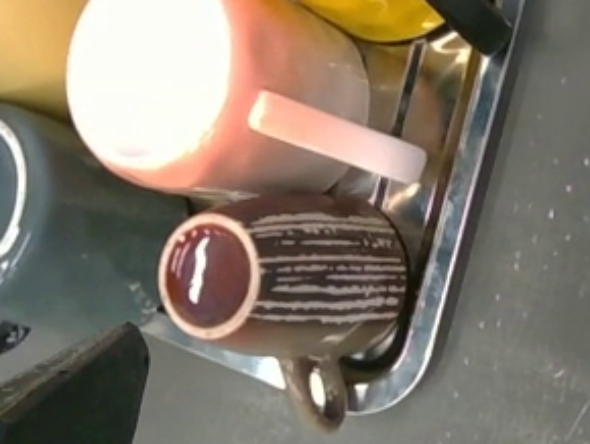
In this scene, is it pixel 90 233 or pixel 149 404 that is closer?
pixel 90 233

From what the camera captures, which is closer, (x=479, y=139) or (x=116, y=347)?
(x=116, y=347)

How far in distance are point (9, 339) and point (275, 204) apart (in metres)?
0.19

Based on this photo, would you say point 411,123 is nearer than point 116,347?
No

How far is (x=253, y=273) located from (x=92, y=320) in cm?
12.3

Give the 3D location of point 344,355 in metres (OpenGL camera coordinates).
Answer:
(0.020, -0.052, -0.314)

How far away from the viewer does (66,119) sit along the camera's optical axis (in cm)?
35.1

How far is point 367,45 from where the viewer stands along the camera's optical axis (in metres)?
0.34

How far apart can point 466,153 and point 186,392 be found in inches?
6.90

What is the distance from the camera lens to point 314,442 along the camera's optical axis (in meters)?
0.34

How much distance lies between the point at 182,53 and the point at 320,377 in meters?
0.13

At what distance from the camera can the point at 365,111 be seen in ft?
1.09

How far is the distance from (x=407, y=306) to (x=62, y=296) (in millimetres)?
138

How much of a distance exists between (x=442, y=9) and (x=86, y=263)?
0.17m

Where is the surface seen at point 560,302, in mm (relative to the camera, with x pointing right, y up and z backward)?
(101, -31, -292)

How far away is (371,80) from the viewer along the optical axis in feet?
1.11

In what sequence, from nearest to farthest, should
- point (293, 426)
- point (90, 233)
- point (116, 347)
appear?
point (116, 347) < point (90, 233) < point (293, 426)

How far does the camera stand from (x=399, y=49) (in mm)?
331

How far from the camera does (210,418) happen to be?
1.223 ft

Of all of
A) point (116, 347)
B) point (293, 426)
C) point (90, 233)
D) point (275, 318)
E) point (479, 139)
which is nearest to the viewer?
point (116, 347)

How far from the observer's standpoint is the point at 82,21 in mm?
299

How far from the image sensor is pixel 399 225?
327 millimetres

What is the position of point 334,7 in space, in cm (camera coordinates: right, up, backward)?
(1.5, 7.9, -29.4)
